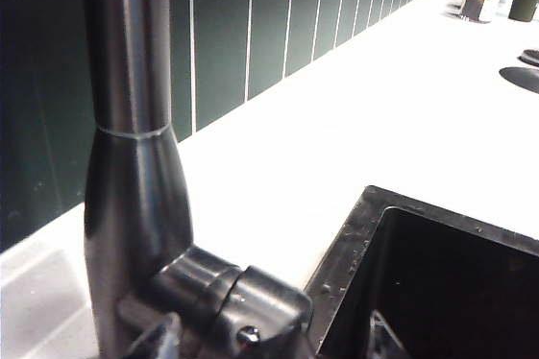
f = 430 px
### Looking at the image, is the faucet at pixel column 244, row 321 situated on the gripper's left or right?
left

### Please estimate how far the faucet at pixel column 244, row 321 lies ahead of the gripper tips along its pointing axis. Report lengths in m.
around 0.038 m

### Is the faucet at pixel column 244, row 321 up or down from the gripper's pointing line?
down

